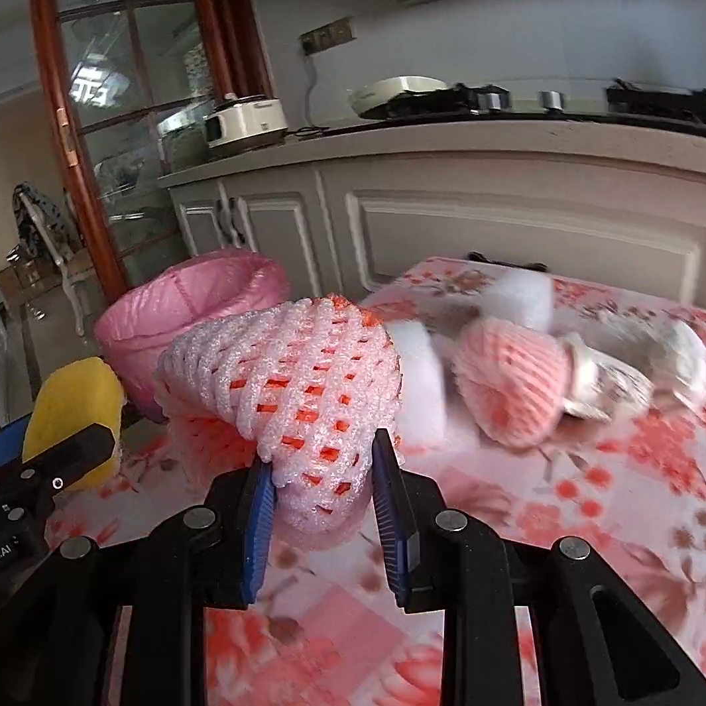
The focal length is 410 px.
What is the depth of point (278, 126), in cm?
127.0
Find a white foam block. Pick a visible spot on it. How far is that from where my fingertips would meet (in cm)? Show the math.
Where the fingertips would meet: pixel (327, 455), depth: about 12.9 cm
White foam block: pixel (421, 420), depth: about 27.1 cm
Forward = object depth - fingertip depth = 27.1 - 12.9 = 14.2 cm
Right of the fingertips: about 6.5 cm
Down from the fingertips: about 1.7 cm
Distance = sqrt(forward^2 + right^2 + down^2) = sqrt(14.2^2 + 6.5^2 + 1.7^2) = 15.7 cm
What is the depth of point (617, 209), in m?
0.392
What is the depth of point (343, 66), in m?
1.180
